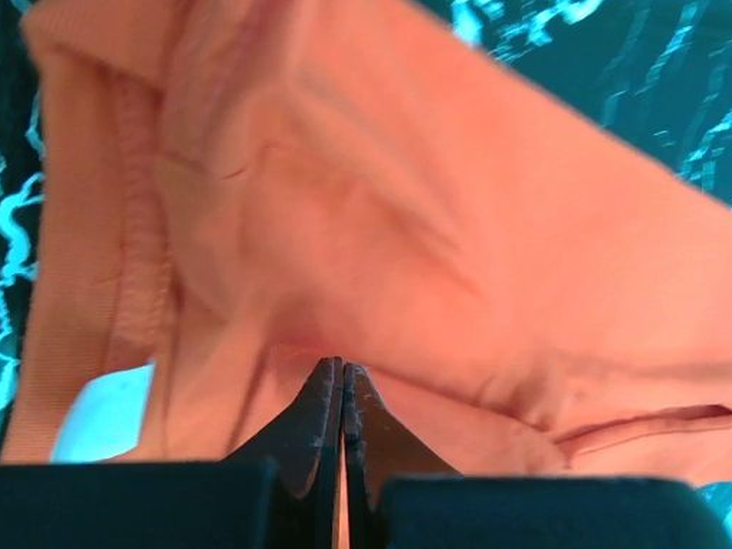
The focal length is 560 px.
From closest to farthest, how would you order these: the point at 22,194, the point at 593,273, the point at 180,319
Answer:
1. the point at 22,194
2. the point at 180,319
3. the point at 593,273

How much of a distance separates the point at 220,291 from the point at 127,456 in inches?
2.25

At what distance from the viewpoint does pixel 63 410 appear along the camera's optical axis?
135mm

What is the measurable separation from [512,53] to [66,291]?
0.465 ft

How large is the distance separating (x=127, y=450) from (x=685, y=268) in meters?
0.271

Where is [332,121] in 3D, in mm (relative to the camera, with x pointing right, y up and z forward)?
(-7, 31, 115)

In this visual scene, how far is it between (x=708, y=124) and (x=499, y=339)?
0.139 meters

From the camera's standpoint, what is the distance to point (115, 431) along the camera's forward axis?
13.7cm

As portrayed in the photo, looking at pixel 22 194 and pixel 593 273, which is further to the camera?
pixel 593 273

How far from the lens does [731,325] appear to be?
36.0 cm

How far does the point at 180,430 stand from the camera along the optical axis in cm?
15.7

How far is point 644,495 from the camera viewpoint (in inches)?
1.27

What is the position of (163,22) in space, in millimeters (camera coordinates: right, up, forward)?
(-39, 48, 108)

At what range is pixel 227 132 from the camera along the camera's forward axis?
0.338ft

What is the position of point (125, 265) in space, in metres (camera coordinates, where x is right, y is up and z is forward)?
(-0.055, 0.002, 0.128)

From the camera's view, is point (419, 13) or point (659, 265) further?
point (659, 265)

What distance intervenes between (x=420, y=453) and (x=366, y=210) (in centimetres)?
8.4

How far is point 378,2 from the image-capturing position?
135mm

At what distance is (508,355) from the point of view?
0.227 m

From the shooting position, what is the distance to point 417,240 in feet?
0.546

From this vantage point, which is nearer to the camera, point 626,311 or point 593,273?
point 593,273

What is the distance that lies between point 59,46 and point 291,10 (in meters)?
0.043

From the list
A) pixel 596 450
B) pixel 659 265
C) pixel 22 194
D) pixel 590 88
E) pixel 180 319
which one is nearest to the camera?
pixel 22 194
